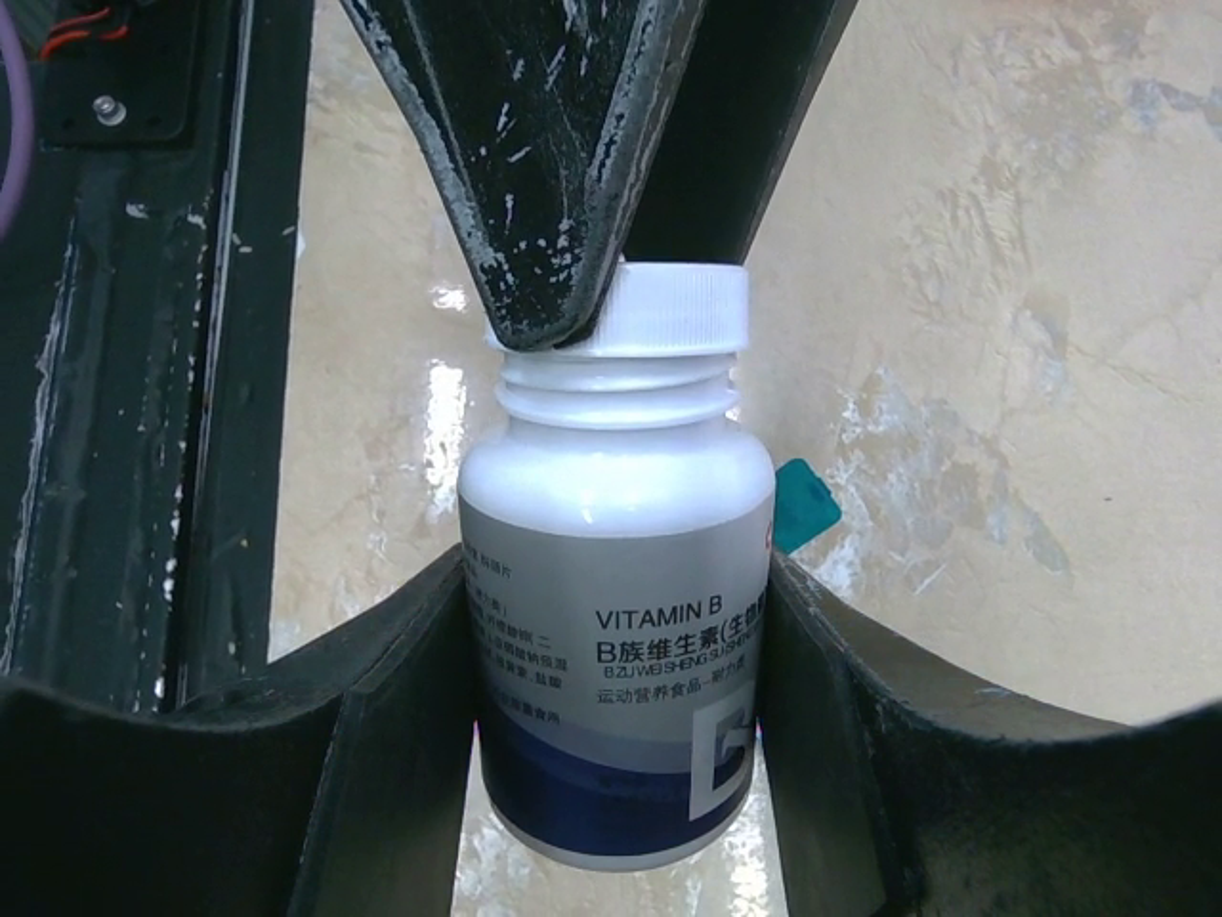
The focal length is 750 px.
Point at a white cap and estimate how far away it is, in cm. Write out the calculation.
Location: (663, 310)
Endpoints: (653, 262), (653, 356)
Span in the image = 356 - 262 = 94 px
Real span: about 1.2 cm
Distance from the camera = focal length * real span / span in the image = 750 * 1.2 / 94 = 9.6 cm
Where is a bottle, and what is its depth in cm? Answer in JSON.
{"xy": [617, 507], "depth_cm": 10.2}
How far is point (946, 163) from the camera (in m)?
0.360
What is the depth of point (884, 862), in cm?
7.4
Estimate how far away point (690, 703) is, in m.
0.110
